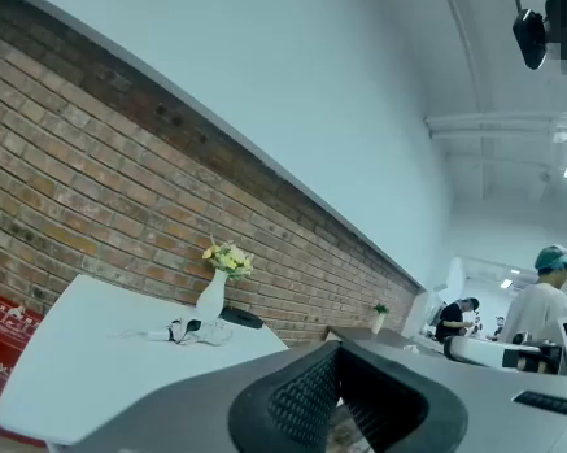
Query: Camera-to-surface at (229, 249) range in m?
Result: 0.78 m
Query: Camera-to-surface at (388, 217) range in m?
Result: 1.26 m
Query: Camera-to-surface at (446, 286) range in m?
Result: 2.08 m
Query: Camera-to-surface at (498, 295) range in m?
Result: 2.51 m
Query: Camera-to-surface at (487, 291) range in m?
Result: 2.76 m
